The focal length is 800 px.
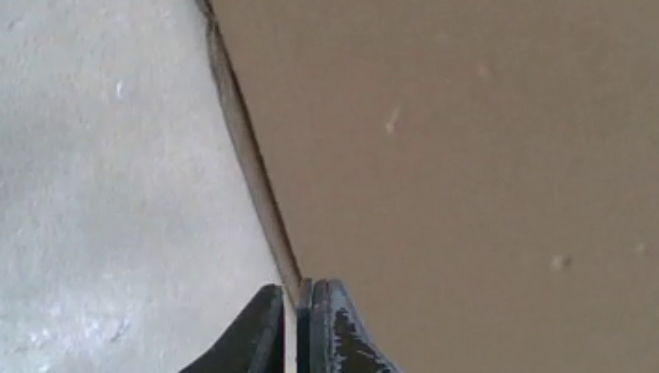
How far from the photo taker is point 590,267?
180 millimetres

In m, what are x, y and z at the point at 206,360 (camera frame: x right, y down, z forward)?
(-0.016, 0.023, 0.109)

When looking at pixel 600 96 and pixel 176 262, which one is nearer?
pixel 600 96

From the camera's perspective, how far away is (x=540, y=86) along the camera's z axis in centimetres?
16.7

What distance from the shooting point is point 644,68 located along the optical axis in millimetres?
152

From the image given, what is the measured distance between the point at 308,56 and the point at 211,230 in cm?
5.4

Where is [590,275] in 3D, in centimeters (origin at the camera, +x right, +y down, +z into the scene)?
(5.9, 2.0, 18.0)

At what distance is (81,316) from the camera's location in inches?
7.54

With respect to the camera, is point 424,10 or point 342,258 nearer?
point 424,10

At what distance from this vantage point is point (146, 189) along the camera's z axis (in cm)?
20.2

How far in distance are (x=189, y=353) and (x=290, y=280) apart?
3.7 cm

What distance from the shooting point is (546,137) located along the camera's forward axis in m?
0.171

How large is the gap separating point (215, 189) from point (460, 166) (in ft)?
0.224

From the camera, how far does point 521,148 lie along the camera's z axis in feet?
0.576

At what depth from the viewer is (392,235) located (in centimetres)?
20.8

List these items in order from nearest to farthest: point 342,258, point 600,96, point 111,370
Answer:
point 600,96 → point 111,370 → point 342,258

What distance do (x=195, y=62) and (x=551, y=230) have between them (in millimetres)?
99

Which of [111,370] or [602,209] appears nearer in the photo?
[602,209]

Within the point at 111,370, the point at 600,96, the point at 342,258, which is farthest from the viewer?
the point at 342,258

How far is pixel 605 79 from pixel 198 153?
0.346 feet

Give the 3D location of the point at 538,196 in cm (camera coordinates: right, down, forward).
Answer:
(4.7, 0.2, 17.9)

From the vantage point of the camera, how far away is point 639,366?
7.26 inches

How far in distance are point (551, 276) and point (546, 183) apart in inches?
0.95
